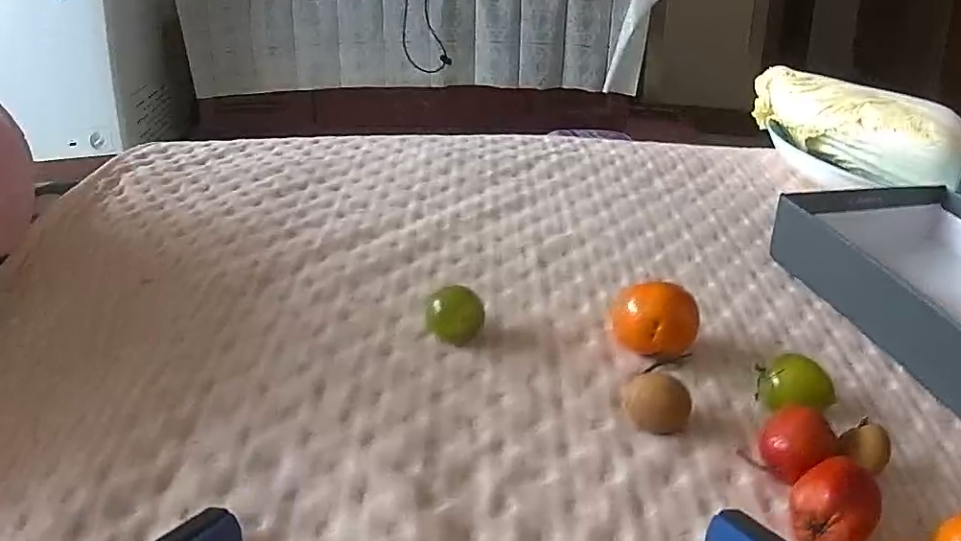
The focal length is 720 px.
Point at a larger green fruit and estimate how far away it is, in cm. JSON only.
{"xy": [794, 382], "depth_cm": 28.3}
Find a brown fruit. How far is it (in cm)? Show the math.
Location: (656, 399)
Endpoints: (656, 370), (656, 434)
Span in the image = 434 − 370 = 64 px
Actual span ≈ 2.5 cm
Depth = focal length × actual span / span in the image = 720 × 2.5 / 64 = 28.1 cm
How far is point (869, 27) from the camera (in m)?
2.990
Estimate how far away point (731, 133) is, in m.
2.198
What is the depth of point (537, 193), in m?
0.493
